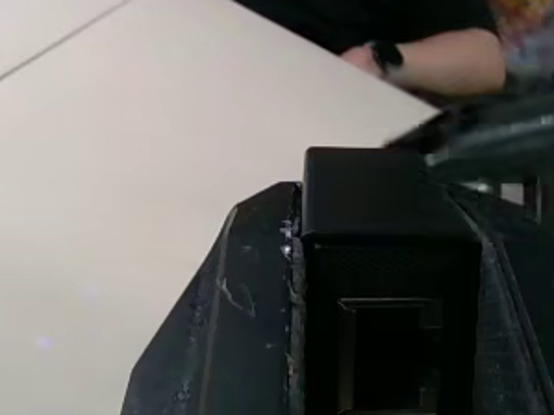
Operator: am i right that the spot at (x=328, y=210) is further from camera than the spot at (x=491, y=62)
Robot: no
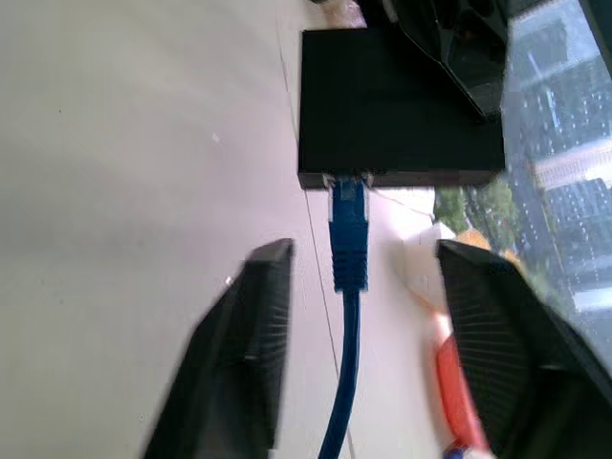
Operator: am i right that the spot at (x=316, y=178) is further from camera than the spot at (x=426, y=348)
Robot: no
